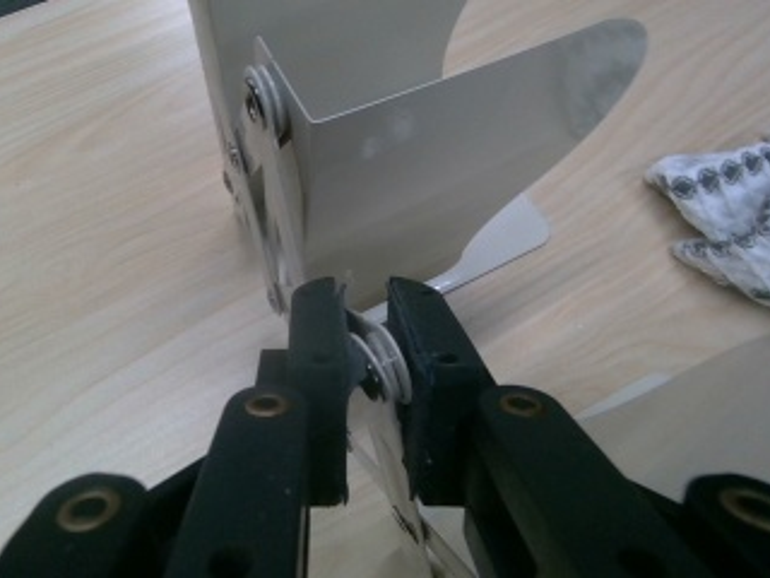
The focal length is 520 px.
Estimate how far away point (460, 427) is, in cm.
8.0
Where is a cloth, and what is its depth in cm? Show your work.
Location: (744, 191)
Endpoints: (731, 153), (757, 303)
Size in the image = √((757 − 731)² + (303 − 153)²) = 152 px
Physical size ≈ 7.2 cm
Depth = focal length × physical size ÷ size in the image = 520 × 7.2 ÷ 152 = 24.6 cm
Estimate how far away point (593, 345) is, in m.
0.240
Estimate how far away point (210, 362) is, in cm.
23.2
